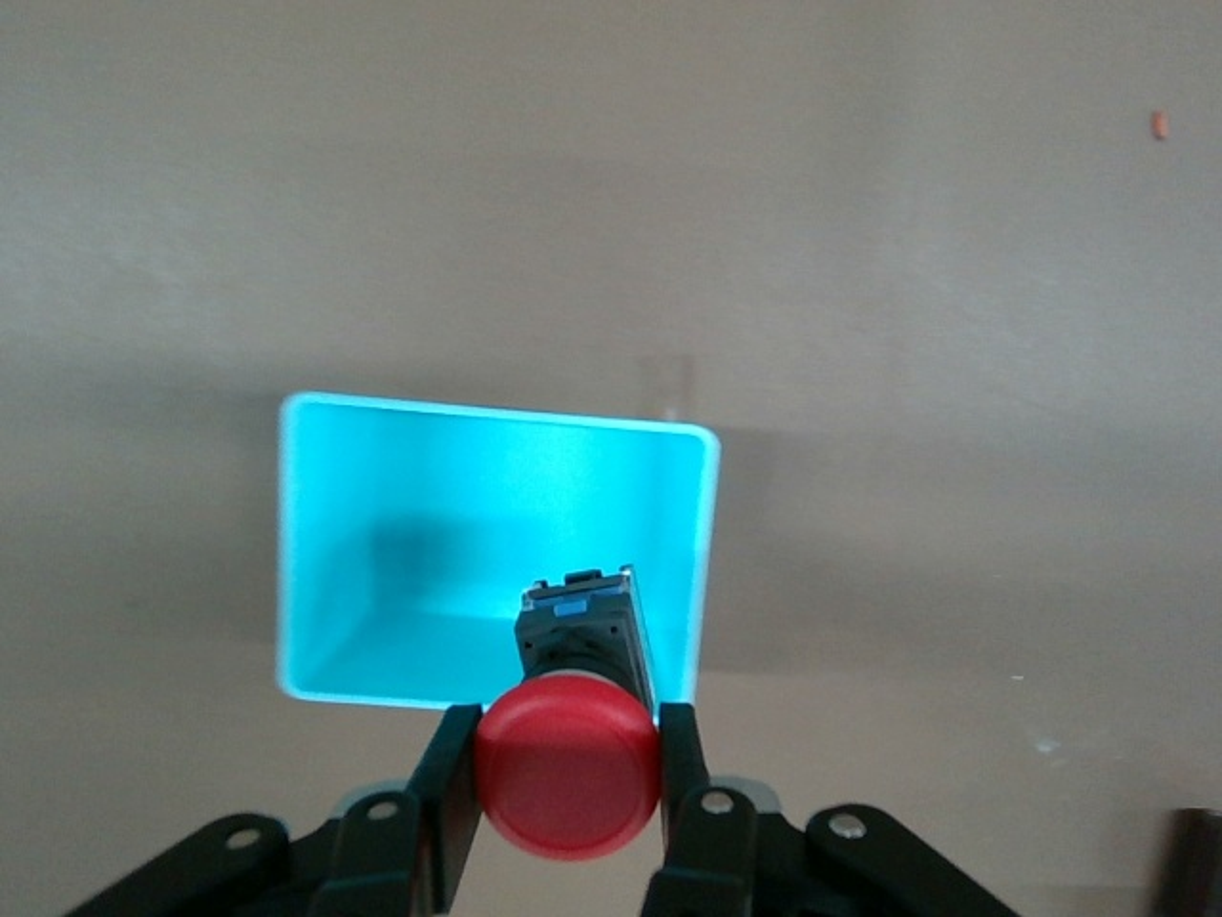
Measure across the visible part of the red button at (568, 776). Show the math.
Actual size ≈ 3.6 cm
Edge pixels: (568, 675), (568, 858)
Apparent size = 858 - 675 = 183 px
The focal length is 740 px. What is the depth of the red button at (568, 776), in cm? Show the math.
Distance = focal length * actual size / apparent size = 740 * 3.6 / 183 = 14.6 cm
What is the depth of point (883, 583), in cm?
32.8
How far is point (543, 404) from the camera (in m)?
0.312
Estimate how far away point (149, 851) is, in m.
0.338
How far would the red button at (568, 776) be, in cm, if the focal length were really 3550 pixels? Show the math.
Distance = focal length * actual size / apparent size = 3550 * 3.6 / 183 = 69.8 cm
